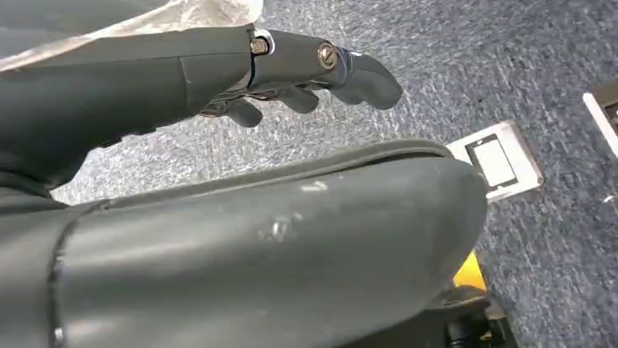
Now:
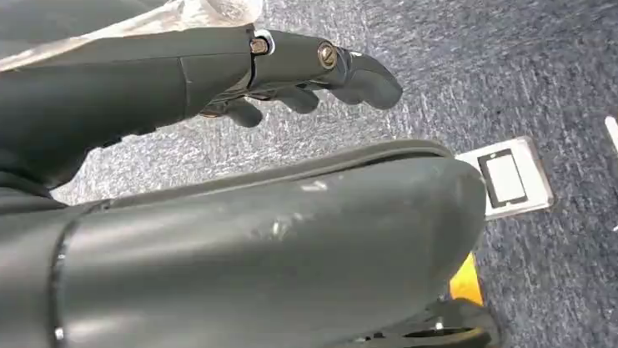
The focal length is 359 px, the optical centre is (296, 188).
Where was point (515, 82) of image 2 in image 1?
[492, 69]
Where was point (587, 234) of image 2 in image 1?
[579, 208]
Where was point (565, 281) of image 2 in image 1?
[564, 257]
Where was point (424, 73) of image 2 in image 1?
[404, 70]
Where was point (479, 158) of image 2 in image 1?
[467, 146]
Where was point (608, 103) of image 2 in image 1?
[583, 81]
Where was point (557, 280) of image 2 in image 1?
[556, 257]
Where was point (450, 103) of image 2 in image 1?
[433, 96]
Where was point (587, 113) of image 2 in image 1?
[565, 92]
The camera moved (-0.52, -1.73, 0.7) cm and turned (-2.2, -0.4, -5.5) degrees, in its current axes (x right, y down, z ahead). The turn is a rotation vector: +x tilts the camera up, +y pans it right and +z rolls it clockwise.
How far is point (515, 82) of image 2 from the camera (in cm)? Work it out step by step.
Same point in image 1: (492, 69)
Lens distortion: small
With the camera's turn undone = (492, 69) rotated by (2.2, 0.4, 5.5) degrees = (509, 73)
Disparity in y = 73 - 82 = -9 px, too small to triangulate
Estimated depth: about 63.9 cm
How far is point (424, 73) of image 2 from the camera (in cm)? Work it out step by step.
Same point in image 1: (404, 70)
Lens distortion: small
With the camera's turn undone = (404, 70) rotated by (2.2, 0.4, 5.5) degrees = (420, 66)
Disparity in y = 66 - 73 = -7 px, too small to triangulate
Estimated depth: about 72.1 cm
